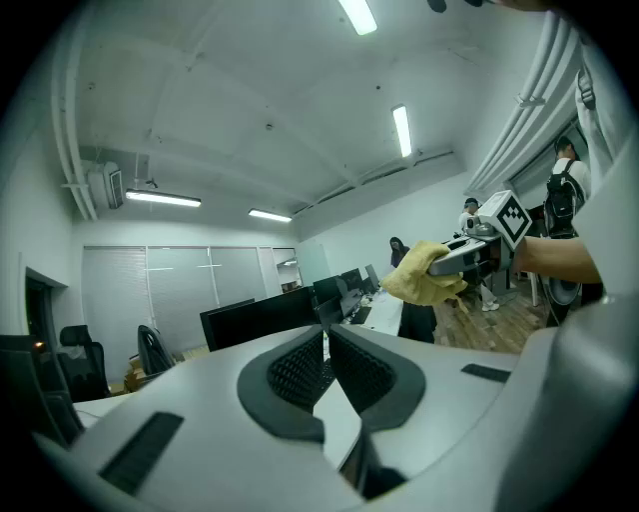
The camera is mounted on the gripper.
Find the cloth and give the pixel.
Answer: (423, 274)
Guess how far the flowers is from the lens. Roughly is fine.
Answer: I'd need a view that shows the flowers, and this one doesn't.
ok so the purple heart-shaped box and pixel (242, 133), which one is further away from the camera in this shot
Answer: I can't spot any purple heart-shaped box.
